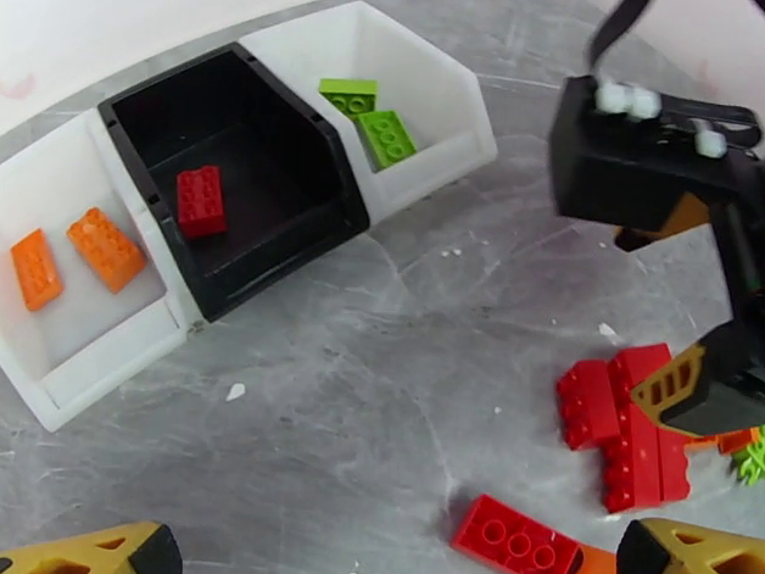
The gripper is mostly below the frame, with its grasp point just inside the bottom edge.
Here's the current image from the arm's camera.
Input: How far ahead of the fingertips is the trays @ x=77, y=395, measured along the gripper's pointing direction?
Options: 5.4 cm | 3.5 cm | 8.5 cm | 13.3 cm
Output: 13.3 cm
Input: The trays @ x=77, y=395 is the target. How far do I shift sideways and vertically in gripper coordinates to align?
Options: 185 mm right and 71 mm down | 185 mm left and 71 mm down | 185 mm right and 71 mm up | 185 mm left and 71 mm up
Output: 185 mm left and 71 mm down
